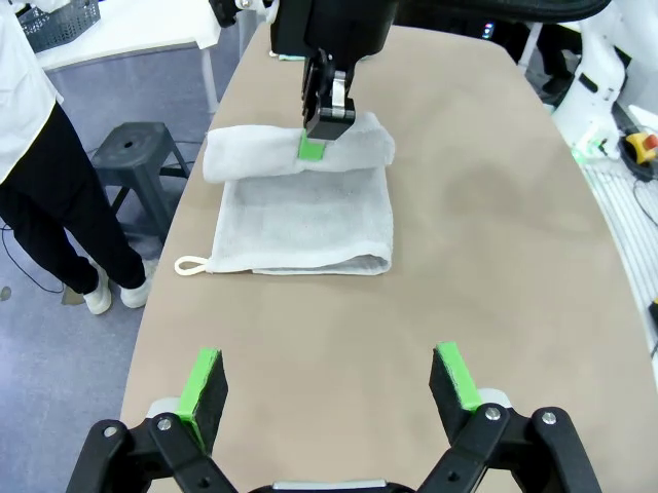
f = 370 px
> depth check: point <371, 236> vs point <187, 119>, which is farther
Point <187, 119>
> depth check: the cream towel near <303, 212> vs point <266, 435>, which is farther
The cream towel near <303, 212>
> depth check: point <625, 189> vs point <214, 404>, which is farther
Point <625, 189>
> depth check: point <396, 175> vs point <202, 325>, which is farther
Point <396, 175>
